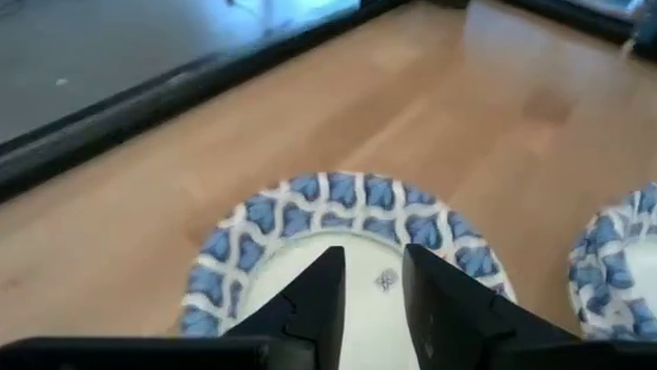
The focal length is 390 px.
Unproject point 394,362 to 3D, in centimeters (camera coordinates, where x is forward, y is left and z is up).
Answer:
(21.9, -3.8, -10.3)

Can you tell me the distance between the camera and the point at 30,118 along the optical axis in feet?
4.567

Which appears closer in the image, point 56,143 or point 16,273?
point 16,273

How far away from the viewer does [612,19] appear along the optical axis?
583 millimetres

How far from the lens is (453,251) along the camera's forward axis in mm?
240

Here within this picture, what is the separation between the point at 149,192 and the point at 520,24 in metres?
0.577

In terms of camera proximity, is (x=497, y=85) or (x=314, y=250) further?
(x=497, y=85)

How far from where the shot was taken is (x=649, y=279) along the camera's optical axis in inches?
10.75

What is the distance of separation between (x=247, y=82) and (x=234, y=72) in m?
0.019

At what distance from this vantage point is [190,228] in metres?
0.267

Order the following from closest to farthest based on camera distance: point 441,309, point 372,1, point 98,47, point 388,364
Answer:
point 441,309 → point 388,364 → point 372,1 → point 98,47

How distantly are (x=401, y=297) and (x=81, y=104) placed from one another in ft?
5.295

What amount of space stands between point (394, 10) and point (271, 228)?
442 millimetres

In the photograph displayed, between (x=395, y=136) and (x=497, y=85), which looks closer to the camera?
(x=395, y=136)

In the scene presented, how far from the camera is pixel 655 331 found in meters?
0.186

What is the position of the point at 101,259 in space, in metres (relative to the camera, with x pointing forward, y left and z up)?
(0.243, 0.143, -0.047)

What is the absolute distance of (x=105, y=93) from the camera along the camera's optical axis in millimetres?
1538

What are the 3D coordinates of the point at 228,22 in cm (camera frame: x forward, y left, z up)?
(206.1, 52.5, 85.2)

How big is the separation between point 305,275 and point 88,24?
2.250 m

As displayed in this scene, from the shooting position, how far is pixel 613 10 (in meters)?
0.607

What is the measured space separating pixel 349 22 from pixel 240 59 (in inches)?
7.12

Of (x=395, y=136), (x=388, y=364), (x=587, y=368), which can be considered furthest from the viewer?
(x=395, y=136)

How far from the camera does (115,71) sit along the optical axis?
64.68 inches
